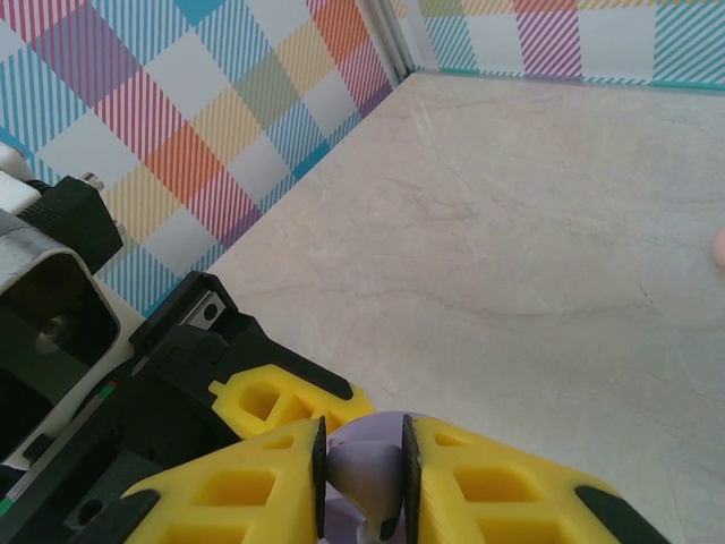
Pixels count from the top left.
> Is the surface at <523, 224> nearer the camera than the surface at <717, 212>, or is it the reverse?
I'd say the surface at <717, 212>.
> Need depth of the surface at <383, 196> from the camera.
60.3 cm or so.
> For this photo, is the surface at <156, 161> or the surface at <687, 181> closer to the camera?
The closer one is the surface at <687, 181>.
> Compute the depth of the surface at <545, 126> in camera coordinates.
Looks like 55.1 cm.
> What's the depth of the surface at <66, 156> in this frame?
Maybe 56.5 cm.
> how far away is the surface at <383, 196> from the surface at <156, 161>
About 33.0 cm, straight-line.
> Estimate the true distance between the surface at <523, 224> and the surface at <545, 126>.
It's about 16.6 cm.
